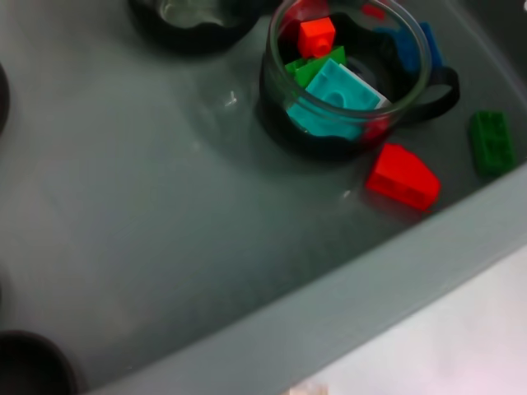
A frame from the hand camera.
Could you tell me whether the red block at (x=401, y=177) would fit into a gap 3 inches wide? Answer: Yes
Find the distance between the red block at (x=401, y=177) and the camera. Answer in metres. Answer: It's 0.252 metres away.
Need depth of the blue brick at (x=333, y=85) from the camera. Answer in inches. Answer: 9.4 inches from the camera.
